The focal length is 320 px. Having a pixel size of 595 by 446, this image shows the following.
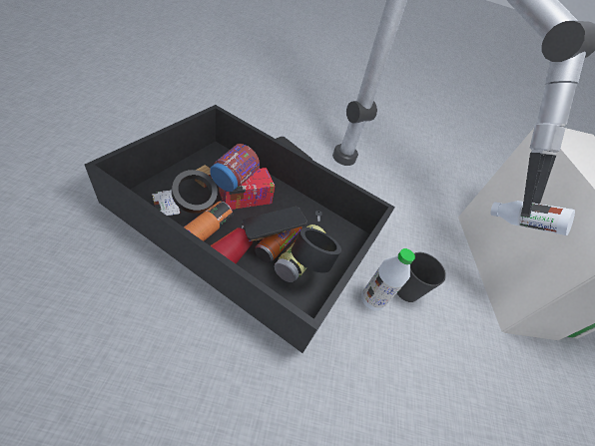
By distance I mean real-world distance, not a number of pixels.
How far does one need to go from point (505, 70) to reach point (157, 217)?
2.51 metres

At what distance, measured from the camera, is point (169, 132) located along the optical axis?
834 mm

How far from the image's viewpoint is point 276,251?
29.03 inches

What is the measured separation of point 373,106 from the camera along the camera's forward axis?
37.29 inches

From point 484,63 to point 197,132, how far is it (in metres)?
2.17

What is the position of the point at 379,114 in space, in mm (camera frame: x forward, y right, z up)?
(1367, 357, 472)

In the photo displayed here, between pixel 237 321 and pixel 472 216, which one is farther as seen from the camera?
pixel 472 216

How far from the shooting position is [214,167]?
73.3 centimetres

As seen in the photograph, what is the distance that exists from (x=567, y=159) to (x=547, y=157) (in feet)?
0.28

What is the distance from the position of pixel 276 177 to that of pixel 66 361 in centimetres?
64.3

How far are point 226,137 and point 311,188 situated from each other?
318mm

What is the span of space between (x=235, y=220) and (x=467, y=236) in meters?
0.69

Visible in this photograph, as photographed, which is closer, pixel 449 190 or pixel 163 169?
pixel 163 169

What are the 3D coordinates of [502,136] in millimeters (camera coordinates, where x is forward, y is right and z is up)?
(1466, 963, 408)

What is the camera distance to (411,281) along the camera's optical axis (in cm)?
70.8

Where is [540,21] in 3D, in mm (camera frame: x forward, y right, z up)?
(558, 439, 364)

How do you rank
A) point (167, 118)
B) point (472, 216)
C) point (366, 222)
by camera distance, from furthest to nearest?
1. point (167, 118)
2. point (472, 216)
3. point (366, 222)

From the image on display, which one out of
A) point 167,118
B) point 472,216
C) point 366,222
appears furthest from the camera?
point 167,118

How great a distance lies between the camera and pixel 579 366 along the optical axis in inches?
29.19

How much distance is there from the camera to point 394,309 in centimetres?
74.8

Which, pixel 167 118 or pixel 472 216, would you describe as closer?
pixel 472 216

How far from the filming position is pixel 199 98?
46.10 inches

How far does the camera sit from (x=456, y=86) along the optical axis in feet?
5.79
